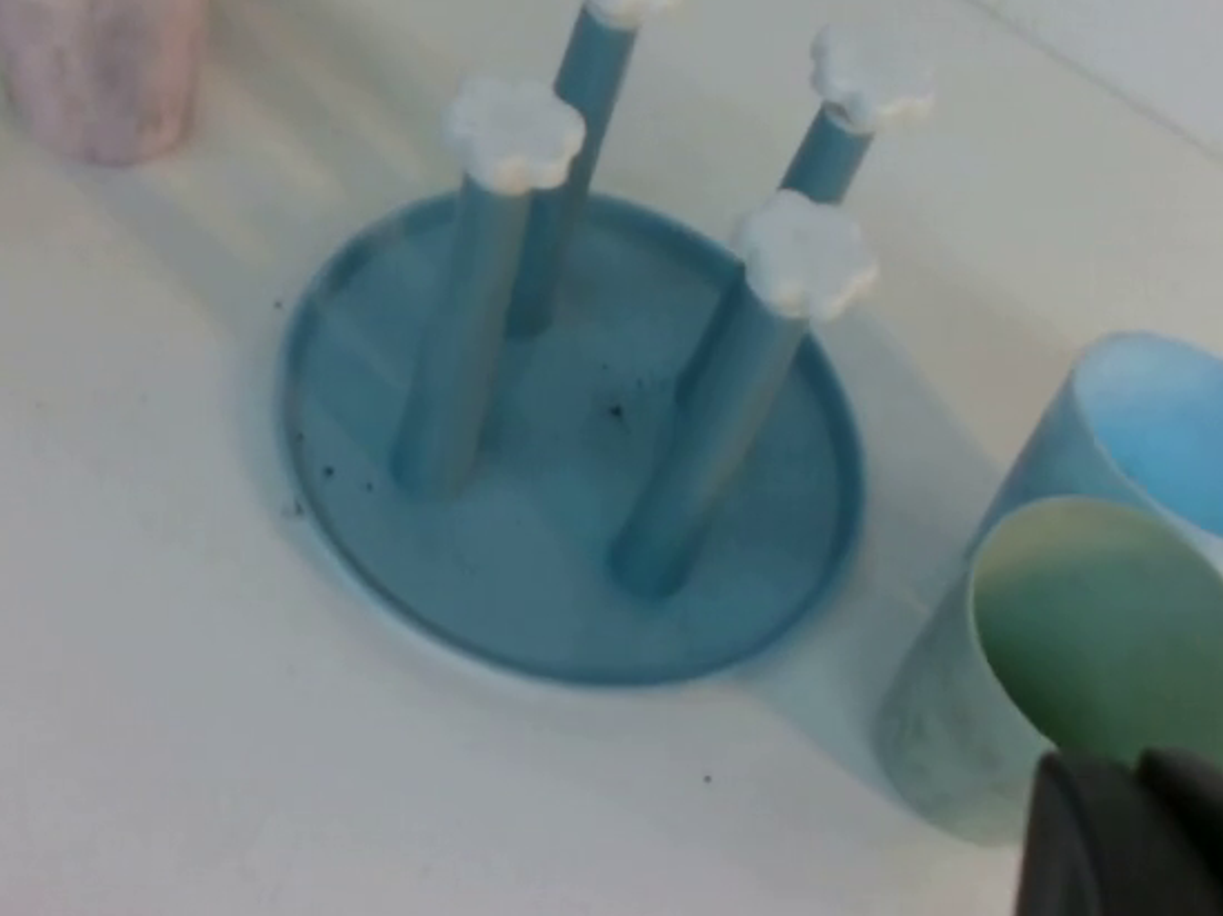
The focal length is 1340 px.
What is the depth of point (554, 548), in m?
0.40
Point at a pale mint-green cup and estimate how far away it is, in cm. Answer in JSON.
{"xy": [1088, 634], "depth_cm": 38.2}
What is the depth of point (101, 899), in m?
0.32
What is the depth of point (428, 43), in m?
0.51
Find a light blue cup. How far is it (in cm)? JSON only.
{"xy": [1152, 425], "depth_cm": 39.6}
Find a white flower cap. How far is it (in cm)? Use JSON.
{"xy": [514, 136], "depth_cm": 28.8}
